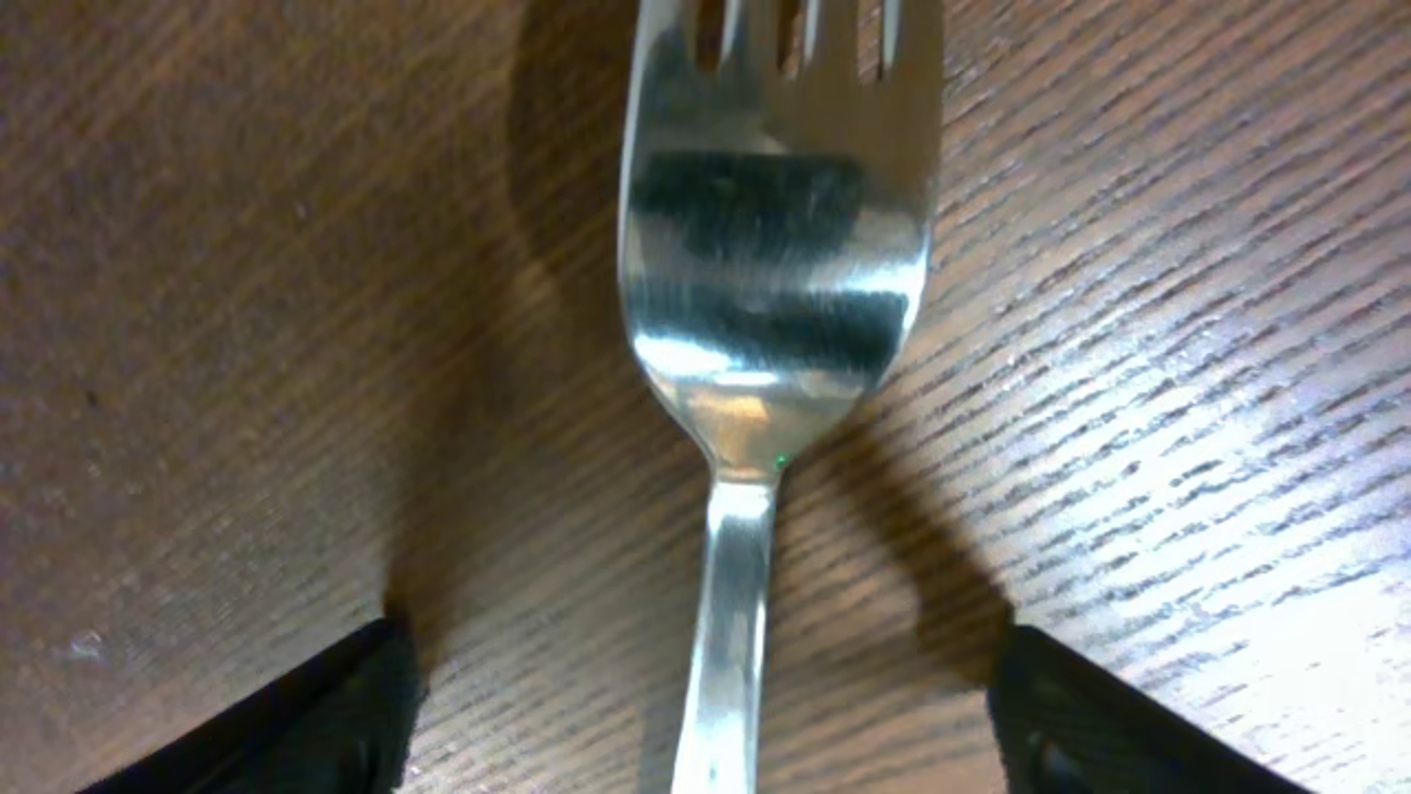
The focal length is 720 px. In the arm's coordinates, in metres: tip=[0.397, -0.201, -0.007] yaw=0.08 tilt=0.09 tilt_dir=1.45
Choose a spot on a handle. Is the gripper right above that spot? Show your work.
Handle: at (717, 746)
Spot straight below the gripper: (697, 657)
Offset right in the image ~ 0.003 m
Offset up in the image ~ -0.011 m
Image right, in the arm's axes = (cos(yaw), sin(yaw)) = (cos(0.08), sin(0.08)) = (0.997, 0.080)
Image up, in the arm's axes = (-sin(yaw), cos(yaw)) = (-0.080, 0.997)
Move = offset right * image right + offset up * image up = 0.003 * (0.997, 0.080) + (-0.011) * (-0.080, 0.997) = (0.004, -0.011) m
Target = tip + move = (0.397, -0.201) + (0.004, -0.011) = (0.401, -0.212) m
Distance to move = sqrt(0.004**2 + (-0.011)**2) = 0.012 m
Lined up (within 0.02 m)? 0.012 < 0.02, so yes
